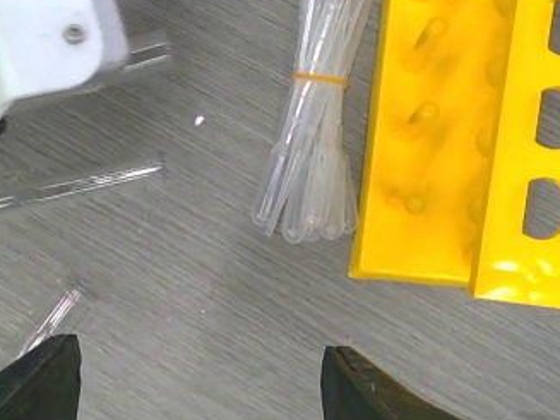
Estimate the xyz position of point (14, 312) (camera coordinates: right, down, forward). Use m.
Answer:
(-0.142, 0.054, 0.343)

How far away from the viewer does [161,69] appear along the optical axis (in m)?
0.342

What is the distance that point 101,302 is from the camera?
34.2 cm

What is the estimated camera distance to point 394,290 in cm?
33.8

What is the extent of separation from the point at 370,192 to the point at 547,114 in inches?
3.63

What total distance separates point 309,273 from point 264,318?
0.032 metres

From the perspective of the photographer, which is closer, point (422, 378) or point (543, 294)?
point (543, 294)

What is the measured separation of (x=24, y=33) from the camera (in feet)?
0.614

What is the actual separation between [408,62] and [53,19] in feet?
0.593

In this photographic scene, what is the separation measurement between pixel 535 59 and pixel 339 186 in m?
0.098

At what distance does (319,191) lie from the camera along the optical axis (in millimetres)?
310

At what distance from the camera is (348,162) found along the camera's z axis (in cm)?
31.9

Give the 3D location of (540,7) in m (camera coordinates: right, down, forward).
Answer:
(0.089, -0.069, 0.248)

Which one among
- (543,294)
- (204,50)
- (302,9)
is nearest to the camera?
(543,294)

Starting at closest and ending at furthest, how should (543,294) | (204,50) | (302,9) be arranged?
(543,294), (302,9), (204,50)

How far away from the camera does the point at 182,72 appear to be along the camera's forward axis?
341 millimetres

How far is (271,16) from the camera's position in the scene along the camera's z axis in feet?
1.117

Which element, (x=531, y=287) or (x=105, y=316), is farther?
(x=105, y=316)

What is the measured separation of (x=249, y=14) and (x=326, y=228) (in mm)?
114

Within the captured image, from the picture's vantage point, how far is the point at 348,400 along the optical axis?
119mm

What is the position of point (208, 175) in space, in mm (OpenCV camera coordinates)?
(-37, -17, 341)

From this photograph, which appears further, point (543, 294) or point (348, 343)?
point (348, 343)

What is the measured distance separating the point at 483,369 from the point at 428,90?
13.8cm
